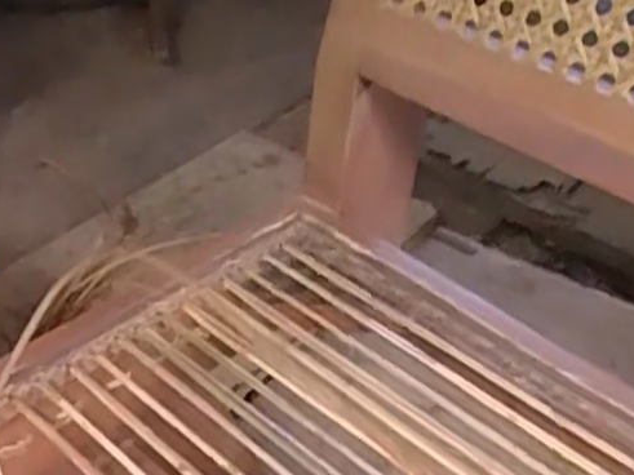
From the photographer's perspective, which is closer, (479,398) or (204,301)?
(479,398)

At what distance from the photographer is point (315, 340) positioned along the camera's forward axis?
0.496 metres

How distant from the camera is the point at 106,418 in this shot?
447 millimetres

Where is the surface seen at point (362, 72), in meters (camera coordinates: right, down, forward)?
(0.027, -0.098, 0.515)

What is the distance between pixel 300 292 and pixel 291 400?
0.080 meters

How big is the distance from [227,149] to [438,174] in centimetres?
37.4

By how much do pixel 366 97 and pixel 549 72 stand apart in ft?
0.402

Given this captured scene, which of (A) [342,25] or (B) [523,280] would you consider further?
(B) [523,280]

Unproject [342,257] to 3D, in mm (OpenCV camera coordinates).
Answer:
(17, 13, 560)

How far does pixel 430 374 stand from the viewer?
0.471 meters

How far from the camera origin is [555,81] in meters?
0.442

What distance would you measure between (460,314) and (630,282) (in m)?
0.917

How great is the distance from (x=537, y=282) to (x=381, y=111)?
31.25 inches

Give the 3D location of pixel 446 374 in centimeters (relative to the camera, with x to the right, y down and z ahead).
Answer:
(7.0, 7.5, 47.2)

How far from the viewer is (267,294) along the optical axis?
1.723 ft

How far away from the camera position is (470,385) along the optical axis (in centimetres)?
47.0

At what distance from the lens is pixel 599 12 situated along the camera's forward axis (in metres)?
0.425

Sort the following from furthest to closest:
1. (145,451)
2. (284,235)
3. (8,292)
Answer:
1. (8,292)
2. (284,235)
3. (145,451)

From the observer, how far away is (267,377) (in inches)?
18.54

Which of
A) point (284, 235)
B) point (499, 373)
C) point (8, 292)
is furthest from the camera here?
point (8, 292)

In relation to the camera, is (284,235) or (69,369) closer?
(69,369)

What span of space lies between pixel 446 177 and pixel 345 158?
0.882 meters

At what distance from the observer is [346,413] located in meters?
0.451
